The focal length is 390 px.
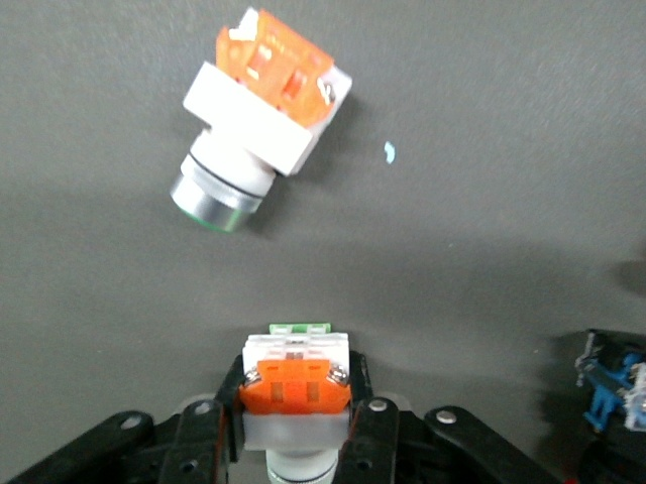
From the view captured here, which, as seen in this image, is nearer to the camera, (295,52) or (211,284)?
(295,52)

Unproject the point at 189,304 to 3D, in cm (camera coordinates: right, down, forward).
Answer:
(-5.6, 2.3, 15.8)

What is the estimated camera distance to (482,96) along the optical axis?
0.137m

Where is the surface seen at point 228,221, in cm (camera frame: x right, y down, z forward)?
(-3.2, -0.8, 12.7)

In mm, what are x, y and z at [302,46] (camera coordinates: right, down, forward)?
(-7, -56, 109)

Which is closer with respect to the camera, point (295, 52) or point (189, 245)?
point (295, 52)

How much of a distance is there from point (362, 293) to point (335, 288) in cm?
1.1

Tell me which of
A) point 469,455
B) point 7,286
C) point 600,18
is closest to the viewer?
point 469,455

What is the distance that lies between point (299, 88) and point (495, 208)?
3.32 inches

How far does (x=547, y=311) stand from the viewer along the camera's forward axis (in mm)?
154

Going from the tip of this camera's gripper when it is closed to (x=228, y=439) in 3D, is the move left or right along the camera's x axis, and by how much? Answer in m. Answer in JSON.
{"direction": "left", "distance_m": 0.021}

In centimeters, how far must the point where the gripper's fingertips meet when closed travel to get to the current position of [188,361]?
5.0

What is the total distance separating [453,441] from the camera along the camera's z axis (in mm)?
99

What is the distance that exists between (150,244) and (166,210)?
15 millimetres

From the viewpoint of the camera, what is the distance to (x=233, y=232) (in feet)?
0.495

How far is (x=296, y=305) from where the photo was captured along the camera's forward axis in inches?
6.17

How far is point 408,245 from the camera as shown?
0.150 meters

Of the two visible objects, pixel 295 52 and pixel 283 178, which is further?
pixel 283 178

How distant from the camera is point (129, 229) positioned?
0.152 meters

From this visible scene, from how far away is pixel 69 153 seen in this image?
14.6 centimetres

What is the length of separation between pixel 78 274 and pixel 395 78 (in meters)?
0.145

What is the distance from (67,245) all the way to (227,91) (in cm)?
9.7

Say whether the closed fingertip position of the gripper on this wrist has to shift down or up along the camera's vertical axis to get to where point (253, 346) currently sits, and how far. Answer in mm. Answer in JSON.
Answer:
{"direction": "up", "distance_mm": 26}

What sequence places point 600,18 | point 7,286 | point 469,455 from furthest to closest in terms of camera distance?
point 7,286, point 600,18, point 469,455

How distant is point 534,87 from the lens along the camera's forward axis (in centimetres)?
13.5

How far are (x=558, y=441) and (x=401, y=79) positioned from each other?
0.163 m

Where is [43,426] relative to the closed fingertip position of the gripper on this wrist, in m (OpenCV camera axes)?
(-0.116, 0.019, 0.010)
